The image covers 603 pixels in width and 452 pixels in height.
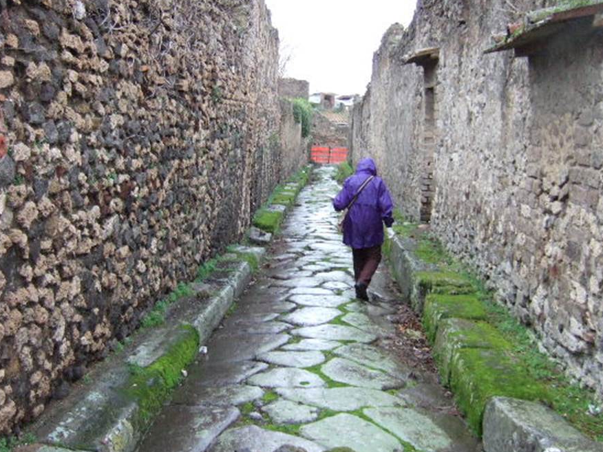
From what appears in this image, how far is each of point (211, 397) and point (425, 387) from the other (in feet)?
4.68

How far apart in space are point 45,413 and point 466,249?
176 inches

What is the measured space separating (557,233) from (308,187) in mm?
15645

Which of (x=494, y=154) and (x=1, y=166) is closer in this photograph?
(x=1, y=166)

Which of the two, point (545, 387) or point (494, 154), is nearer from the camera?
point (545, 387)

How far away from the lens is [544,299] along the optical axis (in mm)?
4222

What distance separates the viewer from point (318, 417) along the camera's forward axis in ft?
12.7

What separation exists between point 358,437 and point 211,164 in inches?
155

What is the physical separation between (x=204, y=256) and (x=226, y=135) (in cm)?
167

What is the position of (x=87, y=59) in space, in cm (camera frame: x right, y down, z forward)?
(-117, -91, 361)

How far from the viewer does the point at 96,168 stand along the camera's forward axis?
3.78 m

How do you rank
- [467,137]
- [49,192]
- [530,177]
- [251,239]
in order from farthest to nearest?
[251,239], [467,137], [530,177], [49,192]

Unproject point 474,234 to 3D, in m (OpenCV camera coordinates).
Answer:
(1.62, 0.08, 6.19)

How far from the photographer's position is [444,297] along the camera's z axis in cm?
549

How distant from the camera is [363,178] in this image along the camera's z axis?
22.8 feet

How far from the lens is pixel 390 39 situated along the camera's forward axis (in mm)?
13747

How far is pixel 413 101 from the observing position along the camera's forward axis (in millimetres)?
9961

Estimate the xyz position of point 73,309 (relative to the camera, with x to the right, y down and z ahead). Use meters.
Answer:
(-1.21, 0.44, 3.49)

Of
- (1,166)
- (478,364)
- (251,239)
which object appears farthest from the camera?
(251,239)

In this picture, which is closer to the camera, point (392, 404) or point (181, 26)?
point (392, 404)

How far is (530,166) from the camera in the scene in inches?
183

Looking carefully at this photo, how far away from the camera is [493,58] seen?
571 cm

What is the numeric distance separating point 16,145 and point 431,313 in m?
3.53
